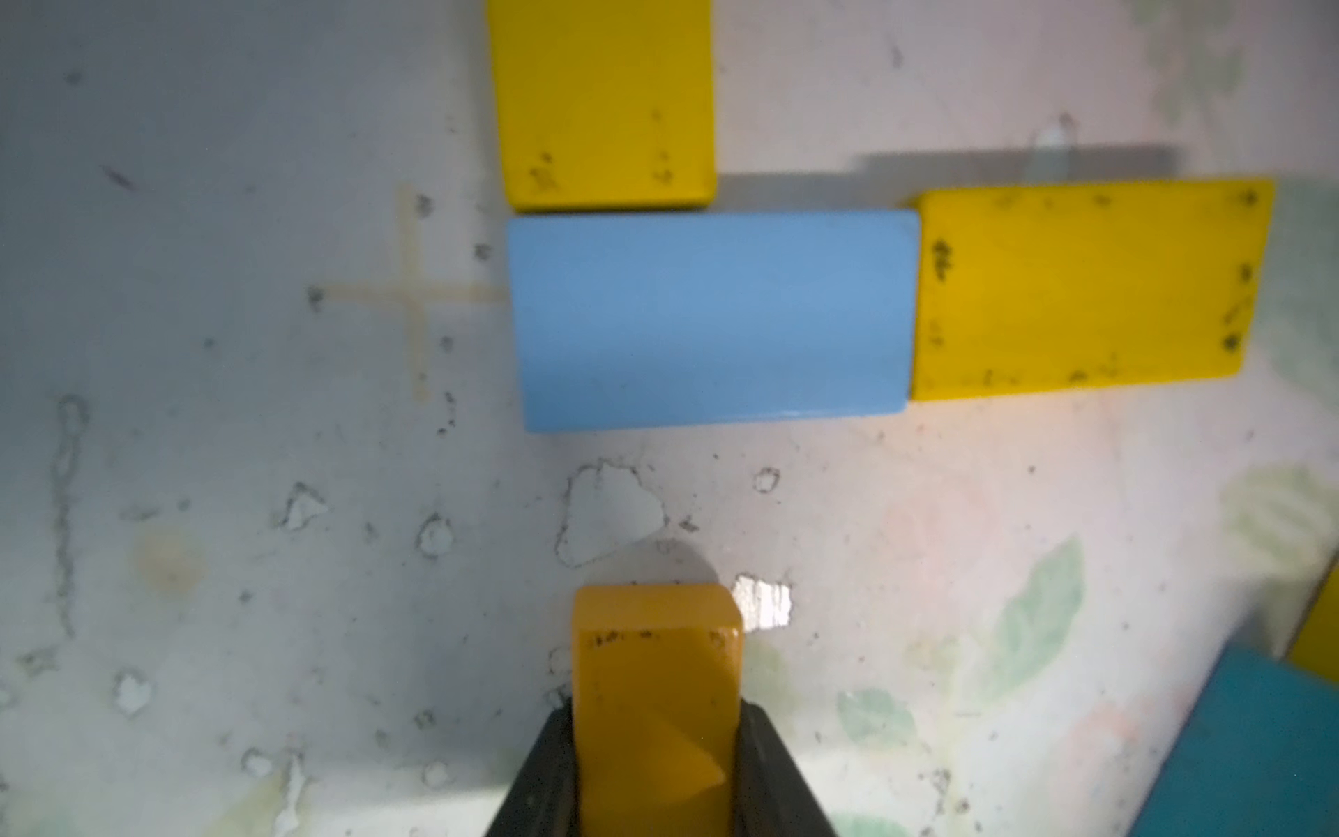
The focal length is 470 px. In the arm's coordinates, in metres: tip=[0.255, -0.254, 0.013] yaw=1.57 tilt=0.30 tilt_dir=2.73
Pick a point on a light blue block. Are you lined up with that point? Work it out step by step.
Light blue block: at (685, 318)
Where the gripper would land: (656, 710)
Offset right in the picture ~ 0.002 m
Offset up in the picture ~ 0.071 m
Picture right, in the arm's axes = (cos(yaw), sin(yaw)) = (cos(1.57), sin(1.57)) = (0.001, 1.000)
Picture up, in the arm's axes = (-sin(yaw), cos(yaw)) = (-1.000, 0.001)
Move = offset right * picture right + offset up * picture up = 0.002 * (0.001, 1.000) + 0.071 * (-1.000, 0.001) = (-0.071, 0.002) m
Goal = tip + move = (0.255, -0.254) + (-0.071, 0.002) = (0.184, -0.252) m
Length of the move = sqrt((-0.071)**2 + 0.002**2) = 0.071 m
Lined up (within 0.02 m)? 0.071 >= 0.02, so no
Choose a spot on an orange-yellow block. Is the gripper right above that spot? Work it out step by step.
Orange-yellow block: at (657, 637)
Where the gripper would land: (656, 710)
Offset right in the picture ~ -0.002 m
Offset up in the picture ~ 0.025 m
Picture right, in the arm's axes = (cos(yaw), sin(yaw)) = (cos(1.57), sin(1.57)) = (0.001, 1.000)
Picture up, in the arm's axes = (-sin(yaw), cos(yaw)) = (-1.000, 0.001)
Move = offset right * picture right + offset up * picture up = -0.002 * (0.001, 1.000) + 0.025 * (-1.000, 0.001) = (-0.025, -0.002) m
Goal = tip + move = (0.255, -0.254) + (-0.025, -0.002) = (0.230, -0.256) m
Length of the move = sqrt((-0.025)**2 + (-0.002)**2) = 0.025 m
Lined up (within 0.02 m)? 0.025 >= 0.02, so no
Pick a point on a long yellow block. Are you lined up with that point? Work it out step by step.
Long yellow block: at (602, 68)
Where the gripper would land: (656, 710)
Offset right in the picture ~ -0.009 m
Offset up in the picture ~ 0.101 m
Picture right, in the arm's axes = (cos(yaw), sin(yaw)) = (cos(1.57), sin(1.57)) = (0.001, 1.000)
Picture up, in the arm's axes = (-sin(yaw), cos(yaw)) = (-1.000, 0.001)
Move = offset right * picture right + offset up * picture up = -0.009 * (0.001, 1.000) + 0.101 * (-1.000, 0.001) = (-0.101, -0.009) m
Goal = tip + move = (0.255, -0.254) + (-0.101, -0.009) = (0.154, -0.263) m
Length of the move = sqrt((-0.101)**2 + (-0.009)**2) = 0.101 m
Lined up (within 0.02 m)? 0.101 >= 0.02, so no
